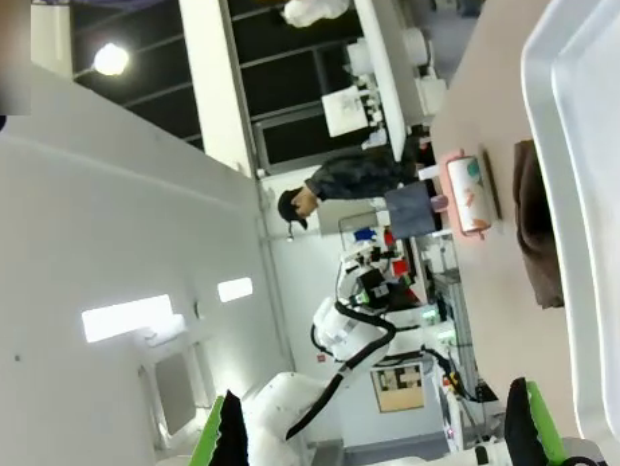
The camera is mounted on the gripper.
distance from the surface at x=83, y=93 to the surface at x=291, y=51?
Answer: Looks like 13.2 ft.
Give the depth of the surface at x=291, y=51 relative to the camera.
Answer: Close to 20.8 ft.
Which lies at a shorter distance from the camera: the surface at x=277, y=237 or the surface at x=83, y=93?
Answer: The surface at x=83, y=93 sits closer.
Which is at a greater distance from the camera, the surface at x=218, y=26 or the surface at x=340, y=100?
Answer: The surface at x=218, y=26 is farther.
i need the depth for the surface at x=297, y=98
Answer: Around 20.9 ft.
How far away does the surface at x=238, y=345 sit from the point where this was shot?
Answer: About 14.9 ft from the camera.
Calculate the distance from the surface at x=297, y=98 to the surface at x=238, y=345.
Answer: About 11.3 ft apart.
